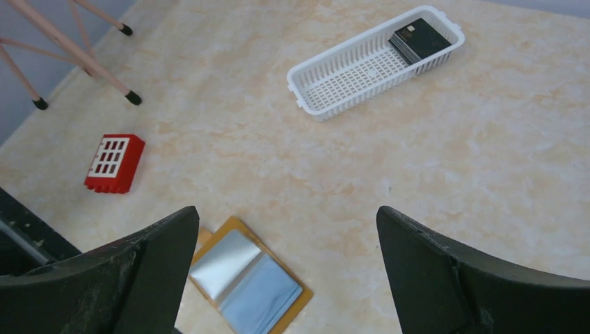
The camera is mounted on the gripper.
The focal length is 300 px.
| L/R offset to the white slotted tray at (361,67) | Right 11.8 centimeters |
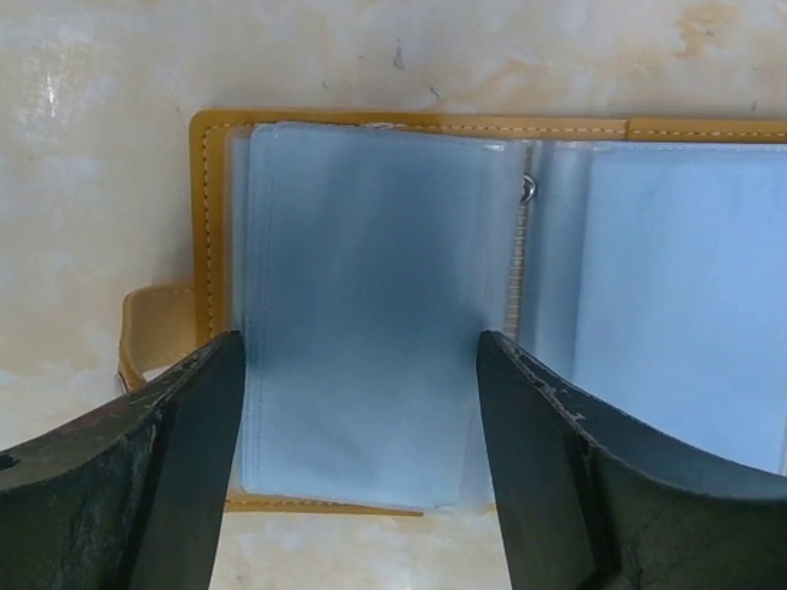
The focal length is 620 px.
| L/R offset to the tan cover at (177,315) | Left 4.6 centimeters |
